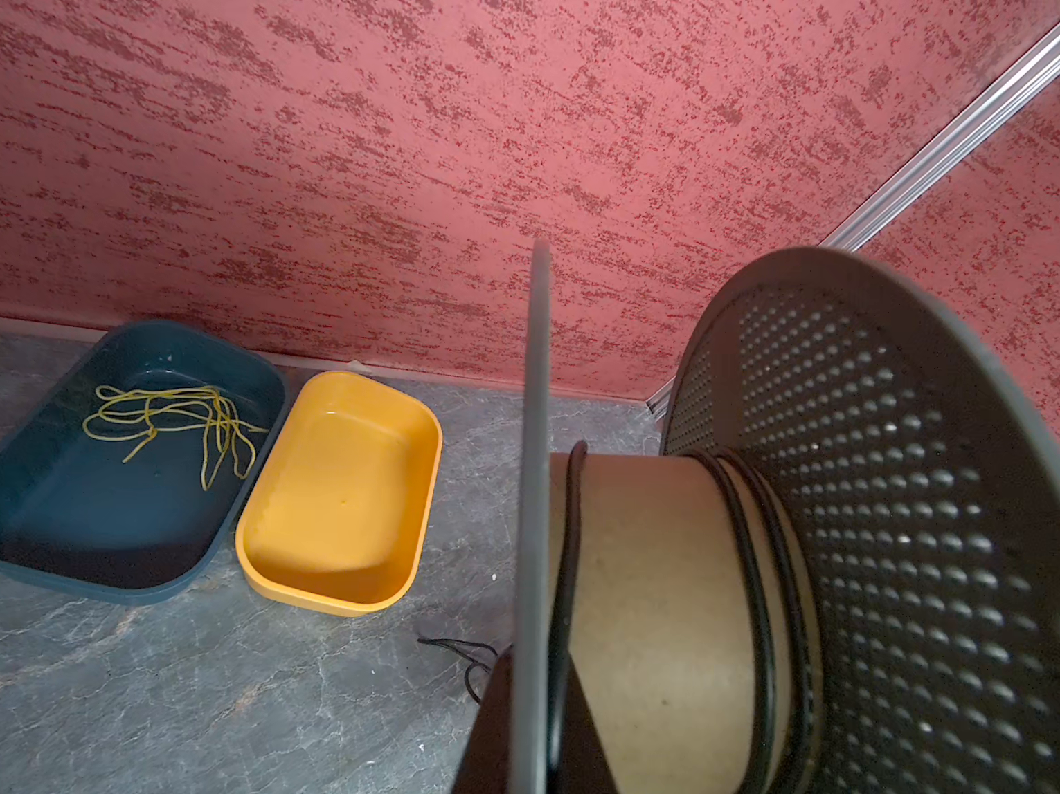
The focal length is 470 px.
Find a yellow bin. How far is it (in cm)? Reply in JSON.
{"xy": [331, 528], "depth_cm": 50.9}
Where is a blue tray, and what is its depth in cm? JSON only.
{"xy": [86, 525], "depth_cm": 40.0}
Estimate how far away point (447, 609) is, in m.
0.531
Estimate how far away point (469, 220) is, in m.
0.521
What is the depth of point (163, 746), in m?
0.359
